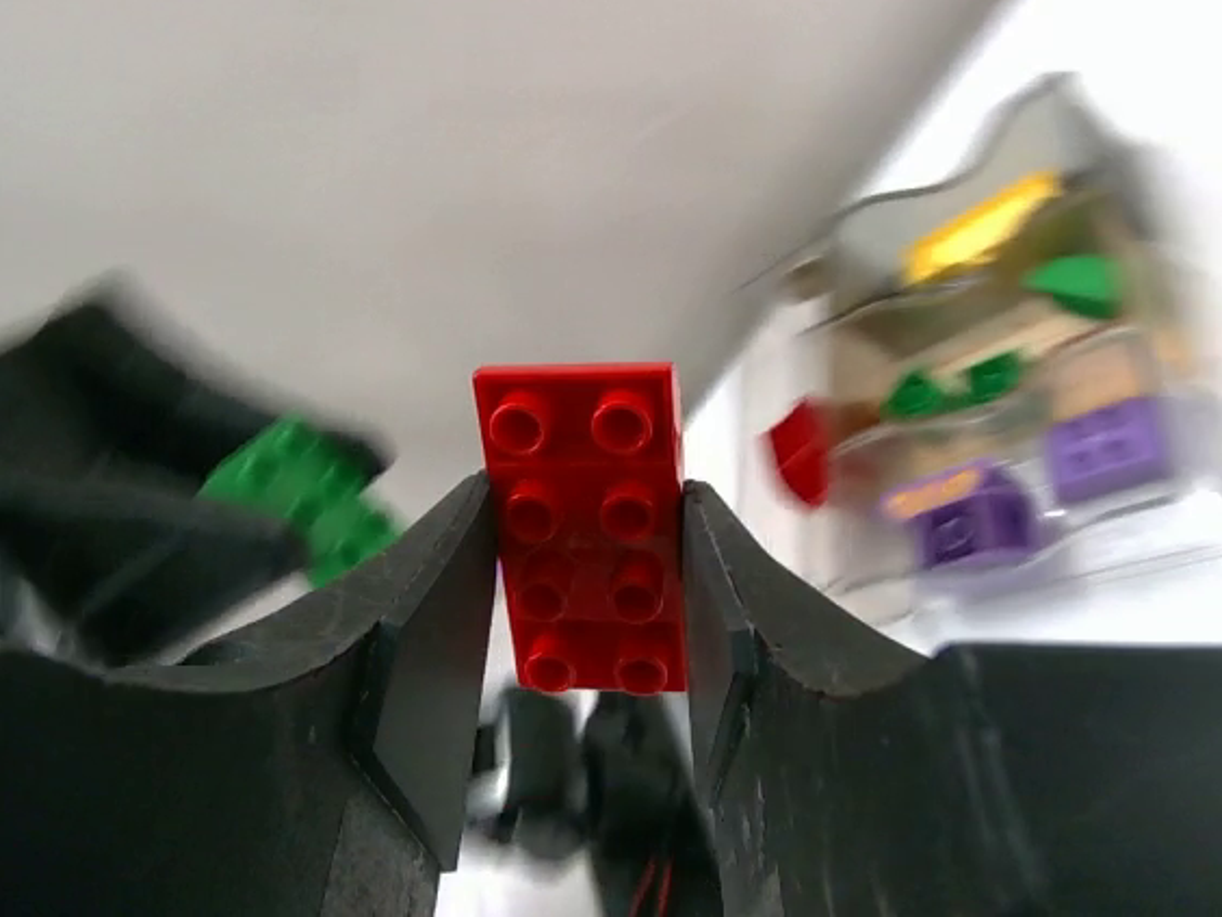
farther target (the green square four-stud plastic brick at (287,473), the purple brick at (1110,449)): The purple brick.
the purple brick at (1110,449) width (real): 3.6 cm.
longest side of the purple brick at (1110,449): 5.1 cm.
